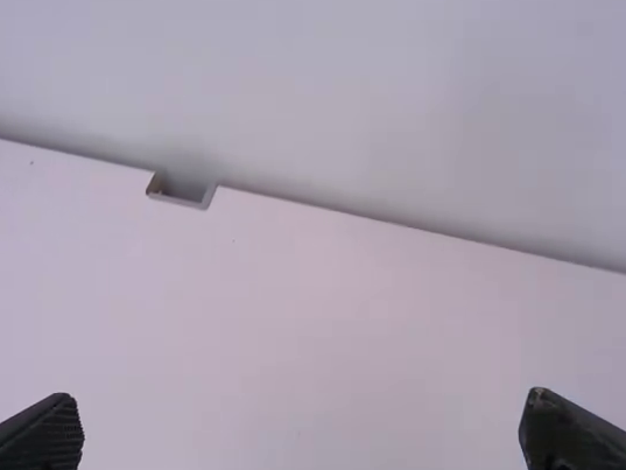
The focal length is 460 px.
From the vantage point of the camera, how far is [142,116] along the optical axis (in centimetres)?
43.3

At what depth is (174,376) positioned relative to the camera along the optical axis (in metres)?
0.347

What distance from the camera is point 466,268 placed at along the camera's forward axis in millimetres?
423

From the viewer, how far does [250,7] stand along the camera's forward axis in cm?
32.2

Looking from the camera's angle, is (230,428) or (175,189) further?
(175,189)

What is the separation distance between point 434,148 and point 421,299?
0.424 ft

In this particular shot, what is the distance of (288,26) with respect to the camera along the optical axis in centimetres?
32.8

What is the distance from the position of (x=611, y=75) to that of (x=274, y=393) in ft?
1.056

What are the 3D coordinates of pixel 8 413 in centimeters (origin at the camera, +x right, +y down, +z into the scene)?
(-22.4, 13.1, 32.2)

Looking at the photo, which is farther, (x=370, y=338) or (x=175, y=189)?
(x=175, y=189)

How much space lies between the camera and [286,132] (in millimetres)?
411

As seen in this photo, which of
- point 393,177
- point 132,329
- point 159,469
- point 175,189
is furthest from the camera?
point 175,189

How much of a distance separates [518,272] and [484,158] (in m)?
0.115

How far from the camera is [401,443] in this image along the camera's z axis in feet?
1.097

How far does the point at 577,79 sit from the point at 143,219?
366 millimetres

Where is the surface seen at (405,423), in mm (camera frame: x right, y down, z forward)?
(69, 143, 342)

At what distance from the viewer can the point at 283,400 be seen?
1.129 ft

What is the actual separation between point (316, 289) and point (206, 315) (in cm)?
9.6

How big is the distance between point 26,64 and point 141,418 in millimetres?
331

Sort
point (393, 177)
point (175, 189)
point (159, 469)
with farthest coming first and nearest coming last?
point (175, 189) > point (393, 177) > point (159, 469)

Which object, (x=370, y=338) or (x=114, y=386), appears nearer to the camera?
(x=114, y=386)

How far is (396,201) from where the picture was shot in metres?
0.451

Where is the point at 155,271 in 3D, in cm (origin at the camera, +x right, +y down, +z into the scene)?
(-13.8, 3.2, 39.6)
